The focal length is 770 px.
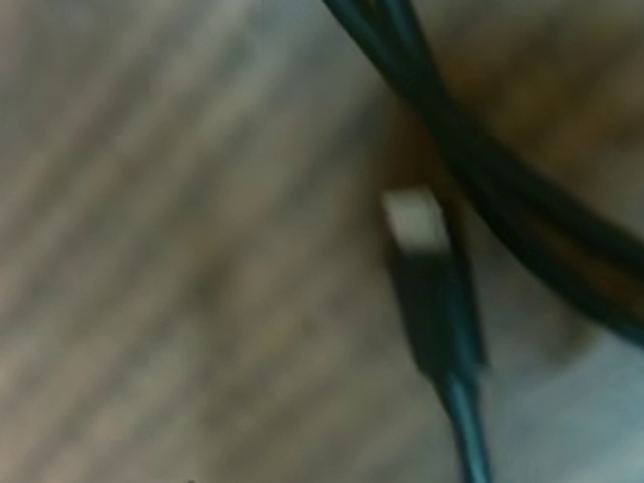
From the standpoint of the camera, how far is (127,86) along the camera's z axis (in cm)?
11.8

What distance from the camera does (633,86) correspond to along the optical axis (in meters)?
0.101

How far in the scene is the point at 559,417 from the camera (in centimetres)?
11.7

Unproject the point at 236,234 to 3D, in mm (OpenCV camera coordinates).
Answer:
(-12, -1, 121)

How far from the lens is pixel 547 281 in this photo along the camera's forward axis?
0.363ft

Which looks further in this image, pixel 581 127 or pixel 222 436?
pixel 222 436

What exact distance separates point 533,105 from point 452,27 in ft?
0.051

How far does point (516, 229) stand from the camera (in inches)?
4.29

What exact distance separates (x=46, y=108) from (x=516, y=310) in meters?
0.076

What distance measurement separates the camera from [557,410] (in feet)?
0.385

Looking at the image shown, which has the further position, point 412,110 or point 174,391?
point 174,391

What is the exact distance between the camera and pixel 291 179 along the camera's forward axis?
0.116 metres

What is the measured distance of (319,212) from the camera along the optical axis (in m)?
0.117

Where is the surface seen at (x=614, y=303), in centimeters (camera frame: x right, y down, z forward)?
(4.3, 0.9, 10.9)

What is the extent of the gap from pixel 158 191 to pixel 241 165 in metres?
0.014

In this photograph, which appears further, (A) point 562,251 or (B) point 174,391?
(B) point 174,391

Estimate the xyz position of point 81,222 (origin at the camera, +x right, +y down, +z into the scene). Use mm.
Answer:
(-36, -3, 126)

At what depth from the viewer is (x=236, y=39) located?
0.368 feet

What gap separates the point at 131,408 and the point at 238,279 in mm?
31

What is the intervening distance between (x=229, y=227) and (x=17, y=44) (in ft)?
0.130

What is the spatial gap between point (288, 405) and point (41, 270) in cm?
4.4
